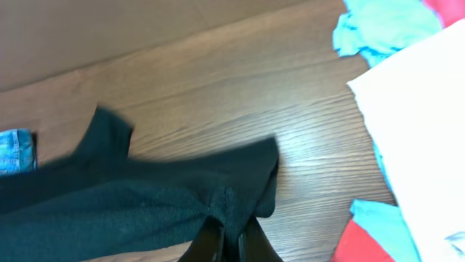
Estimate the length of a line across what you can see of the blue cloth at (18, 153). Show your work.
Actual size ≈ 12.0 cm
Endpoints: (18, 129), (18, 172)
Apparent size = 172 - 129 = 43 px
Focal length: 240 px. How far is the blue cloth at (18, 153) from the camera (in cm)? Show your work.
Distance = focal length · actual size / apparent size = 240 · 12.0 / 43 = 67.0 cm
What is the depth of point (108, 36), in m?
0.606
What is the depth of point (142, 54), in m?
0.667
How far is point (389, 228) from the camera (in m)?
0.401
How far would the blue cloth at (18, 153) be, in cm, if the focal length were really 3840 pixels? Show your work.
Distance = focal length · actual size / apparent size = 3840 · 12.0 / 43 = 1071.6 cm
